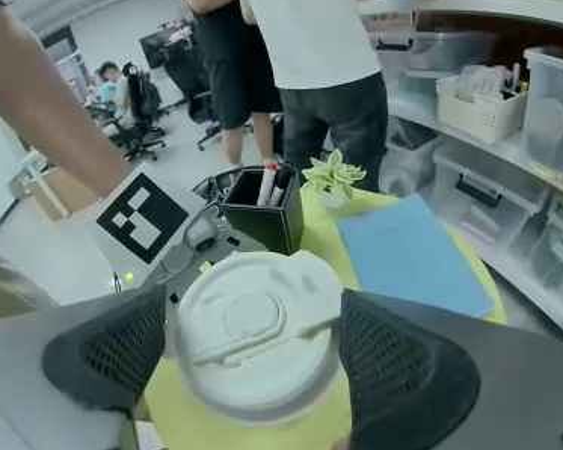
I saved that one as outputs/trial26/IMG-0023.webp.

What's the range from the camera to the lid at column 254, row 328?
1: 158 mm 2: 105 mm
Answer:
2
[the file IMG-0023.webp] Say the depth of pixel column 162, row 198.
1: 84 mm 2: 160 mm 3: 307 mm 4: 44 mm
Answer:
2
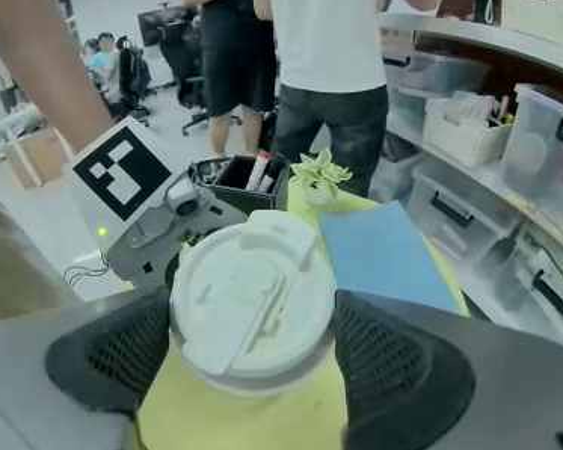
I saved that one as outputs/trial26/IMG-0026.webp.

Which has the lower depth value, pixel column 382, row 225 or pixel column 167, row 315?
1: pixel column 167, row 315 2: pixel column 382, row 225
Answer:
1
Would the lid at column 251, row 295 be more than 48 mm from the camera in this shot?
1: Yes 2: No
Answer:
1
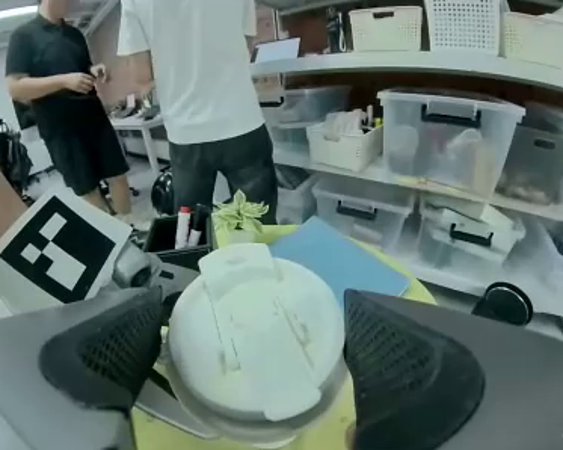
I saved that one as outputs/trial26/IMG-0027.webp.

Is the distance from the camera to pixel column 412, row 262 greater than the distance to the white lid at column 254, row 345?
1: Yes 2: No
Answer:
1
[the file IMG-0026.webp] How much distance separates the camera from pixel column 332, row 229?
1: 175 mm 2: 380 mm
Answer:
2
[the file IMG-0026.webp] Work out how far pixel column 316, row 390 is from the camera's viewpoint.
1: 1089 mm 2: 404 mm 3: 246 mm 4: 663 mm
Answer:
3
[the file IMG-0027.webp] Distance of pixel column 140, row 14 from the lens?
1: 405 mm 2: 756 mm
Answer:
1
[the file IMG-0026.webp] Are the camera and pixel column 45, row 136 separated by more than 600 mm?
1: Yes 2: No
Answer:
1
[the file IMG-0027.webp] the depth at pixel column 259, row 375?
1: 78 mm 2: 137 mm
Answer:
1
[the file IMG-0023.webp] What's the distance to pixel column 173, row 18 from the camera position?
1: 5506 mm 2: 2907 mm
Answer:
2
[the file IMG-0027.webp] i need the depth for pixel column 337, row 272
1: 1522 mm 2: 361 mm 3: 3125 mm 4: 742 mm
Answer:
2
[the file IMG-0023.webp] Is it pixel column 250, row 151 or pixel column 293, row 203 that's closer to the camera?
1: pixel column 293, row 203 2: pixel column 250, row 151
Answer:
1
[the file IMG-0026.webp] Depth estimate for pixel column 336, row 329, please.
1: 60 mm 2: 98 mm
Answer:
2
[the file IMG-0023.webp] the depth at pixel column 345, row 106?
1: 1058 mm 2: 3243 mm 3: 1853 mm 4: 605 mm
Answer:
4
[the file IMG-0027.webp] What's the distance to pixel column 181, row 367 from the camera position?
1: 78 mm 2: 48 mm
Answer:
1
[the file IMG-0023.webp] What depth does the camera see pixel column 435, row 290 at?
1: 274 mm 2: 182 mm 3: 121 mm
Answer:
1
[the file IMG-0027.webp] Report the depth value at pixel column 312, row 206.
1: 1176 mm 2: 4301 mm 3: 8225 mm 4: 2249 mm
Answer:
1
